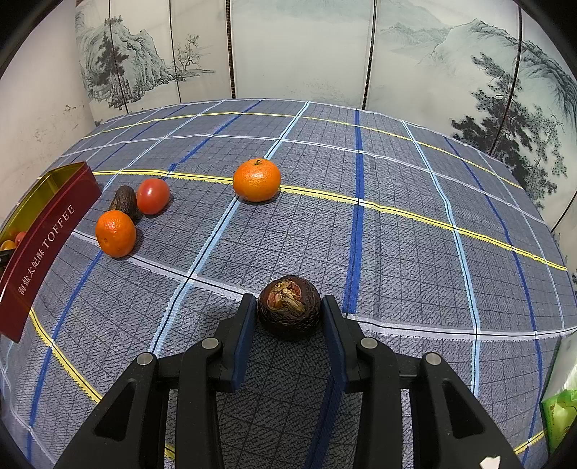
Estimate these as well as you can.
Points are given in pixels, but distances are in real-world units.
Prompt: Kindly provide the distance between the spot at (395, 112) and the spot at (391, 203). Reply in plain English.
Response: Close to 644 mm.

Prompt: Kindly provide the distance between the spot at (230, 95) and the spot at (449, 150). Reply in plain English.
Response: Close to 799 mm.

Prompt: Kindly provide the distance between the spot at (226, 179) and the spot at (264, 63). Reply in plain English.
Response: Close to 699 mm.

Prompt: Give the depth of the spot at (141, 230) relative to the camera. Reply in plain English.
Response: Estimated at 167 mm.

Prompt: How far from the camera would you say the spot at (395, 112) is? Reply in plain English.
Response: Close to 596 mm.

